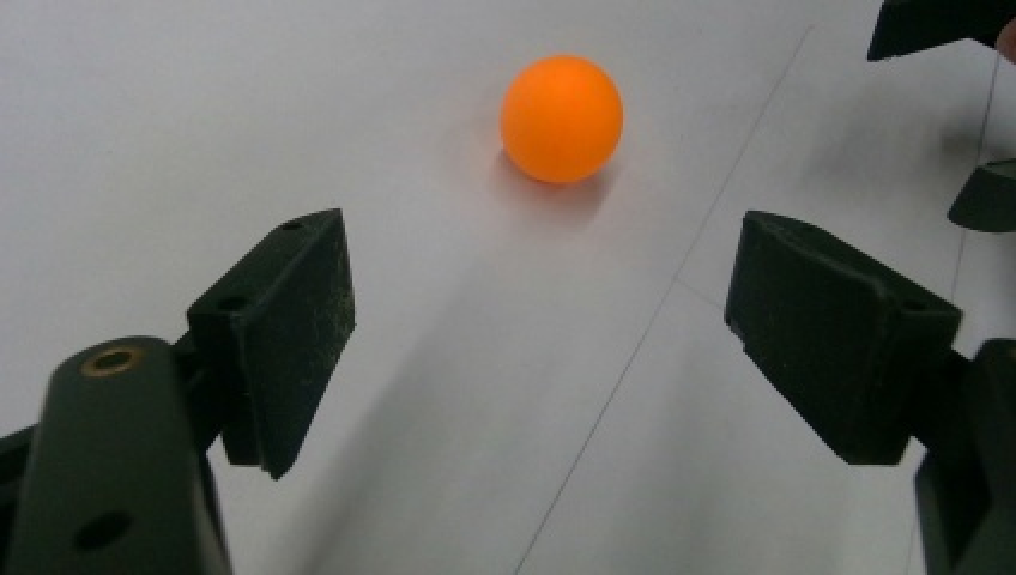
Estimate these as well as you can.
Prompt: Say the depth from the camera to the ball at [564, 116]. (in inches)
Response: 6.0 inches

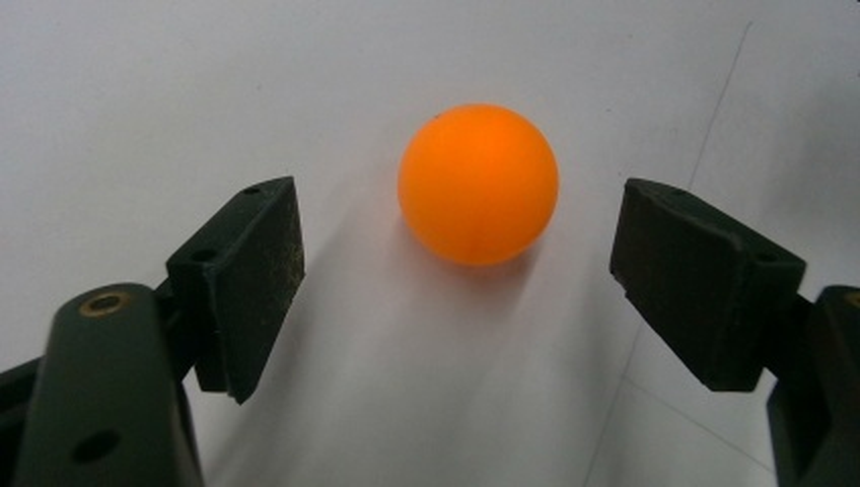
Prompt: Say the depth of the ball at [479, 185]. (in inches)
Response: 3.7 inches

